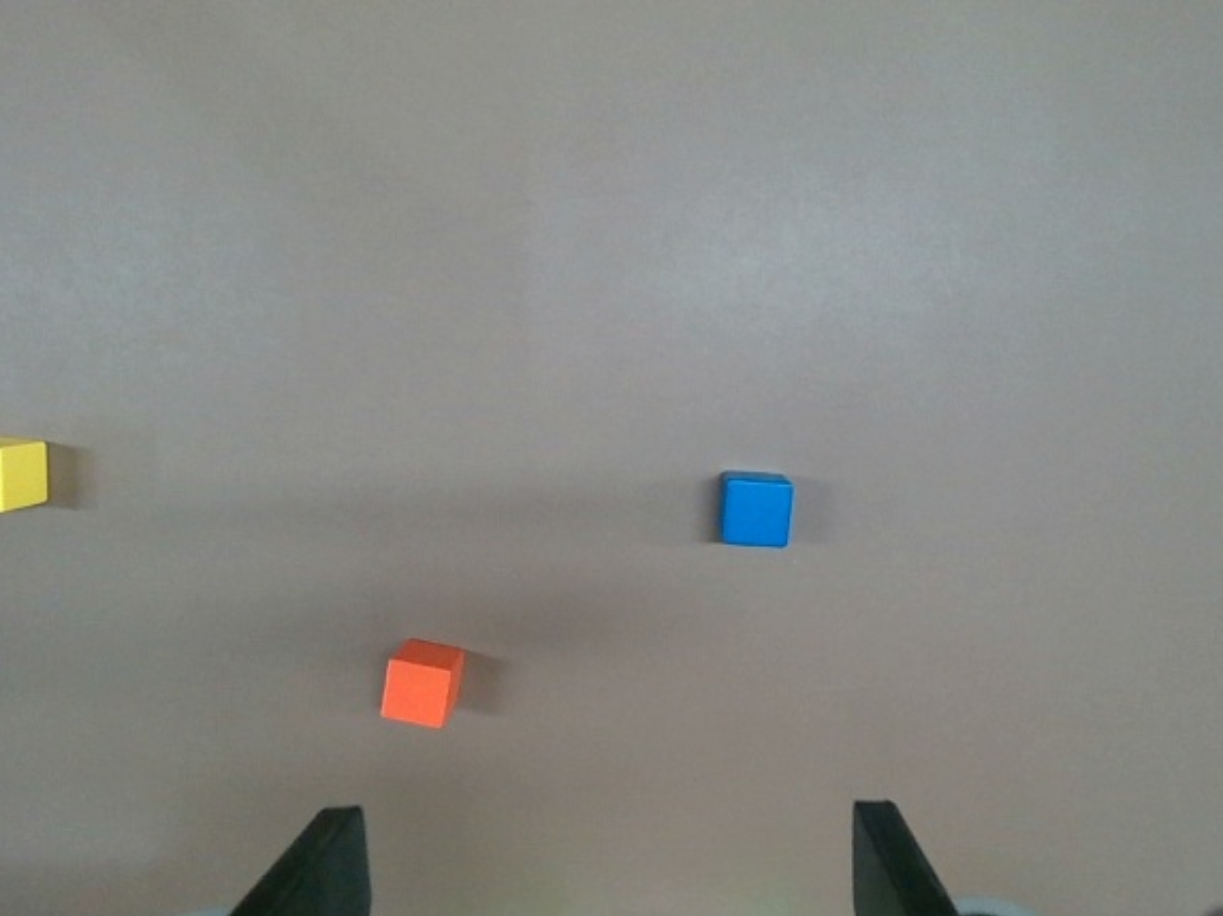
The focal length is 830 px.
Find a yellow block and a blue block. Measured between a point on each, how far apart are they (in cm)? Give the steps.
Yellow block: pixel (11, 464), depth ≈ 61.8 cm
Blue block: pixel (756, 500), depth ≈ 61.2 cm
Offset across the image ≈ 56.2 cm
Depth offset = 61.8 - 61.2 = 0.6 cm
Total distance = √(offset across the image² + depth offset²) = √(56.2² + 0.6²) = 56.2 cm
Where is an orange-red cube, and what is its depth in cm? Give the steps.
Location: (425, 671)
Edge pixels: (414, 721), (430, 644)
Span in pixels = √((430 - 414)² + (721 - 644)²) = 79 px
Real span ≈ 6.1 cm
Distance = focal length · real span / span in pixels = 830 · 6.1 / 79 = 64.1 cm
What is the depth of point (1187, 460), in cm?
65.1
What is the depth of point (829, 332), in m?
0.635
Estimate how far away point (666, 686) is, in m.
0.691
